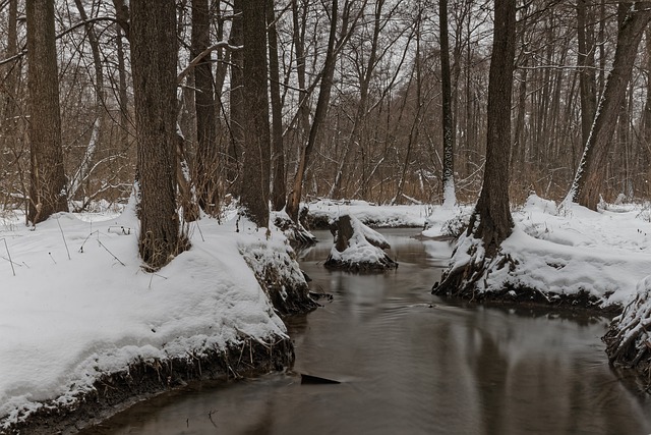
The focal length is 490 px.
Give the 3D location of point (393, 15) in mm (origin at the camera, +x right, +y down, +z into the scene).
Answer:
(2935, -8738, 21219)

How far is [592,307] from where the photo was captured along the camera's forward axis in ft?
25.7

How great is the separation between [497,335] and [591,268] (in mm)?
2195

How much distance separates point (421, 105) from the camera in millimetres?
22922

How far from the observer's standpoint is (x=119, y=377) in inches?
165

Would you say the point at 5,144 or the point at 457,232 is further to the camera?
the point at 457,232

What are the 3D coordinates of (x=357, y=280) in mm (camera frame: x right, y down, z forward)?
(705, 1387, 10758)

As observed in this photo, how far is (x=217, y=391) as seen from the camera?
15.5 ft

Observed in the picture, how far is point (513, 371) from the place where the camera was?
5.64 meters

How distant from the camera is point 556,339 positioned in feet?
22.1

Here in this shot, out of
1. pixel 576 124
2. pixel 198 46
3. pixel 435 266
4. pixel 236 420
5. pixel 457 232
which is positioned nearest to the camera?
pixel 236 420

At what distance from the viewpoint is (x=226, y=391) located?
4.73 m

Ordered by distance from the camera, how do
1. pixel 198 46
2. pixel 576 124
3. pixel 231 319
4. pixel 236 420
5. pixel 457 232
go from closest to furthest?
pixel 236 420
pixel 231 319
pixel 198 46
pixel 457 232
pixel 576 124

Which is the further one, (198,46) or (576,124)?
(576,124)

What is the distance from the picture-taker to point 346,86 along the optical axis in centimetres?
2812

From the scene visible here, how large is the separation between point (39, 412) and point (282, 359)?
8.32 feet

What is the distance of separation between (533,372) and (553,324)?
7.01 ft

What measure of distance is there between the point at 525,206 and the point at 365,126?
1417 cm

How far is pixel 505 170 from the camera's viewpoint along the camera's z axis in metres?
8.84

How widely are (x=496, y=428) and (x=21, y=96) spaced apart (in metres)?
11.9

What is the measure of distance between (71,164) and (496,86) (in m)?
13.7

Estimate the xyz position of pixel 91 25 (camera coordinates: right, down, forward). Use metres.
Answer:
(-3.93, -3.21, 8.20)

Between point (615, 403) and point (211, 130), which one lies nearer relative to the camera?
point (615, 403)
